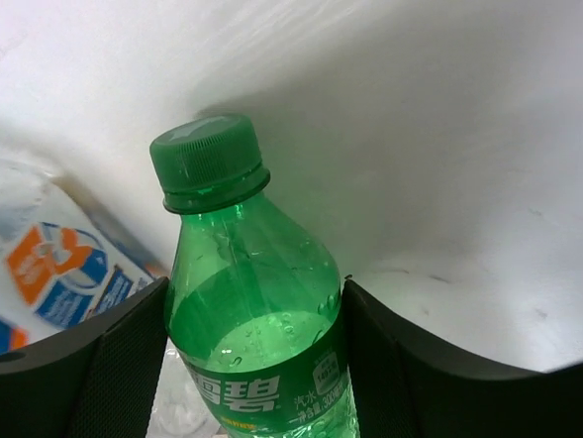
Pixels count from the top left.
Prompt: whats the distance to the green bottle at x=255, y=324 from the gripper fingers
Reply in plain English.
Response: The gap from the gripper tips to the green bottle at x=255, y=324 is around 4.6 centimeters.

